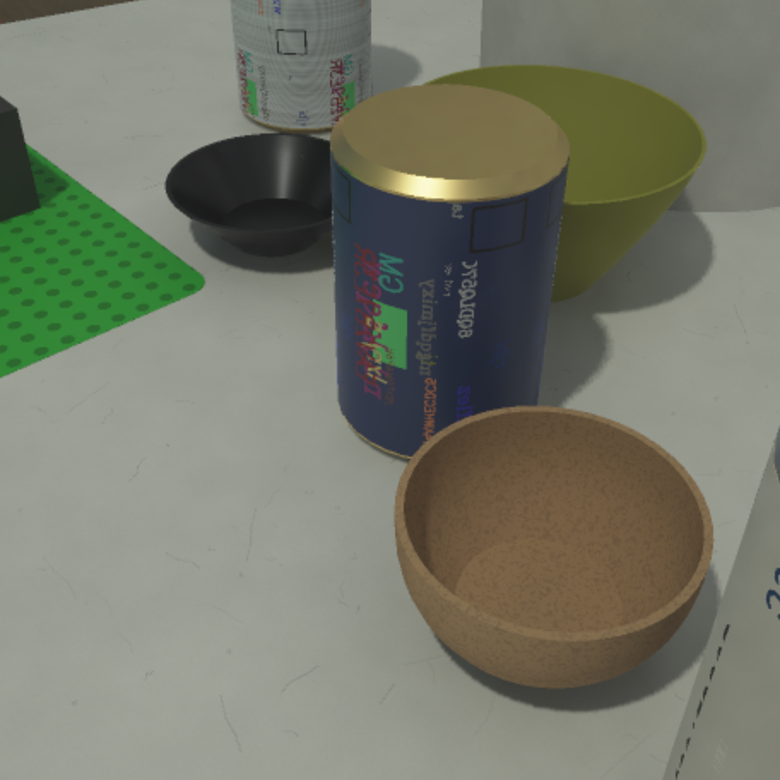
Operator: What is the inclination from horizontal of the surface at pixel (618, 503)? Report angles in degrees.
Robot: 65°
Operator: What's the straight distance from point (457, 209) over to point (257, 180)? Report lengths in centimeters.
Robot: 22 cm
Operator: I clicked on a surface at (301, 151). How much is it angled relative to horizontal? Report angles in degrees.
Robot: 49°
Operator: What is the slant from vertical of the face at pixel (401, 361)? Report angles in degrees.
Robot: 0°
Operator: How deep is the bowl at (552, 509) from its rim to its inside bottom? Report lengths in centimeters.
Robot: 4 cm
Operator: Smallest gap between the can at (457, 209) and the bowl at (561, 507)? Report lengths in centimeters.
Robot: 2 cm
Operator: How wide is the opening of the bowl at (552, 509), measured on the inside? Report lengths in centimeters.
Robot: 8 cm
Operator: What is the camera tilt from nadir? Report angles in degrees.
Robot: 50°
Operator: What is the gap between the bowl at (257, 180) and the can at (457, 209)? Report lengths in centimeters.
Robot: 6 cm
